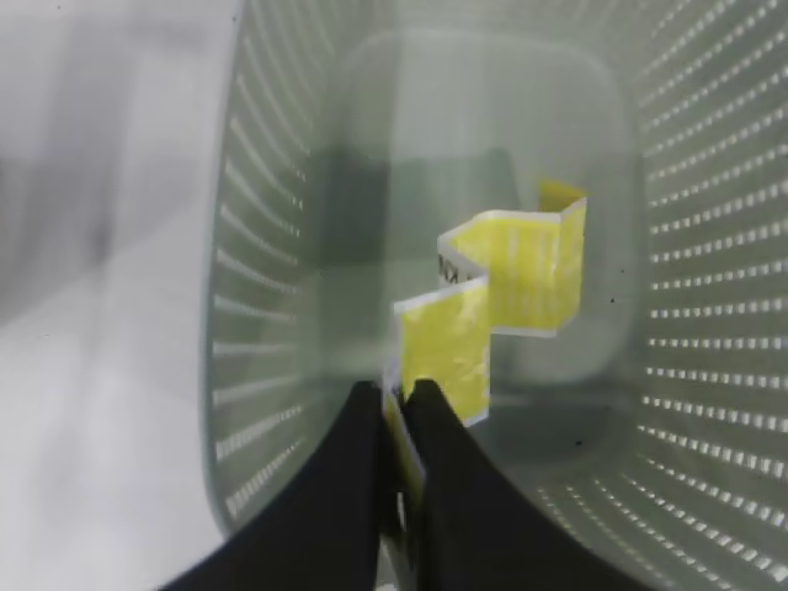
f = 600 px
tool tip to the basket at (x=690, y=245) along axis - 11.8 centimeters
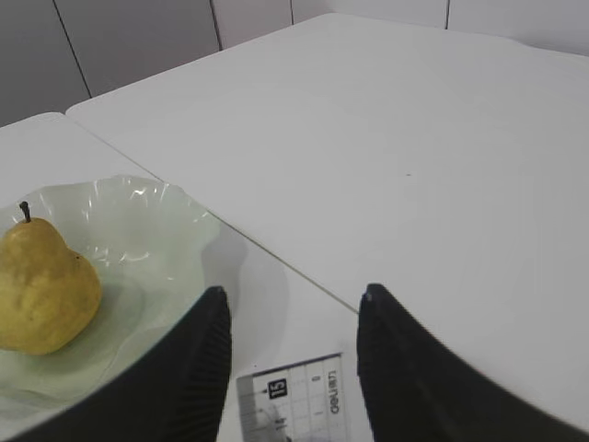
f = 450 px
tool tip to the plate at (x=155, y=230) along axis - 23.8 centimeters
